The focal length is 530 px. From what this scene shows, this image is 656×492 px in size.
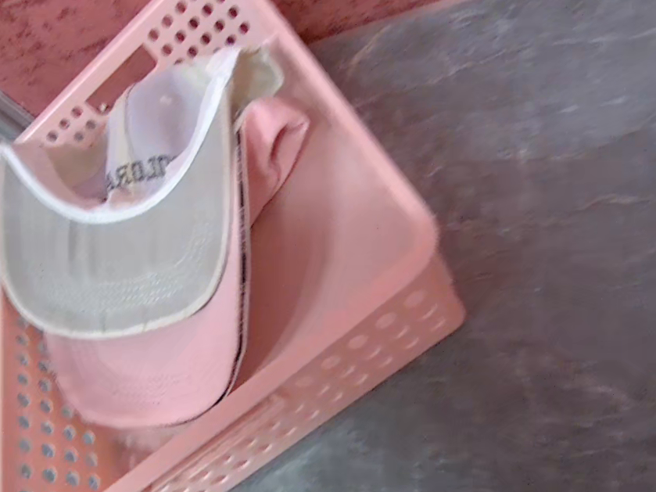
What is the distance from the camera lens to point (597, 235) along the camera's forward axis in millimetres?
257

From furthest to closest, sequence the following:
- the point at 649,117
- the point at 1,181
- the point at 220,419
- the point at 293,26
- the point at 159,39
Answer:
the point at 293,26, the point at 159,39, the point at 1,181, the point at 649,117, the point at 220,419

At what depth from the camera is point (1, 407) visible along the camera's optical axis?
11.08 inches

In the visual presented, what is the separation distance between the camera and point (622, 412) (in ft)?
0.716

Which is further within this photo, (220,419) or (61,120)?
(61,120)

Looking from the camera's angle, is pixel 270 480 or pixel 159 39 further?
pixel 159 39

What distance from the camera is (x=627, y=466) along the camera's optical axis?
0.209 meters

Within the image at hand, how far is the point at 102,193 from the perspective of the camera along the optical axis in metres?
0.388

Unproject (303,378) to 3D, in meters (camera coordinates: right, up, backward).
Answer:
(-0.011, -0.054, -0.226)

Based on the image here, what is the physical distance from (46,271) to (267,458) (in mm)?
194

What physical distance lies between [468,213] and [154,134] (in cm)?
22.9

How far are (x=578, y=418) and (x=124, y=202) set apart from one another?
29.2 cm

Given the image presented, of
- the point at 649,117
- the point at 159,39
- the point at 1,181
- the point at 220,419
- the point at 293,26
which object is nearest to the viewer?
the point at 220,419

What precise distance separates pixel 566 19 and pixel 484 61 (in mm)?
46

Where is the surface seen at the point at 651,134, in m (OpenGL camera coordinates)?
(0.153, 0.048, -0.269)

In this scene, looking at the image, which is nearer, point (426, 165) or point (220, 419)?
point (220, 419)

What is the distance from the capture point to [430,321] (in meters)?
0.244

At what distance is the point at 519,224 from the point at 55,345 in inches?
11.31

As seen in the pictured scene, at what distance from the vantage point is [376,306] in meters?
0.197

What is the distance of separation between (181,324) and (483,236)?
7.29 inches

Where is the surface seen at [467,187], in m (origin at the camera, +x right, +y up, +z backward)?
(0.076, 0.029, -0.303)

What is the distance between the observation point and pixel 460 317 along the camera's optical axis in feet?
0.846

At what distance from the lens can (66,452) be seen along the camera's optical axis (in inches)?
11.94
